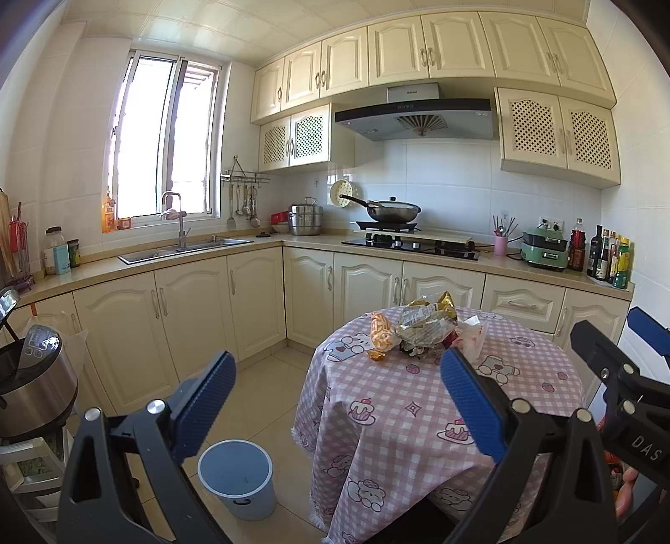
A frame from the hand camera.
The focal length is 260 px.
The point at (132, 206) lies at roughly 133.7cm from the camera.
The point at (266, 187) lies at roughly 216.8cm from the camera.
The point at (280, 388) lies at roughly 138.7cm from the camera.
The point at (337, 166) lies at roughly 189.9cm from the camera.
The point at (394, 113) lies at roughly 117.9cm from the camera.
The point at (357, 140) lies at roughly 185.4cm from the camera.
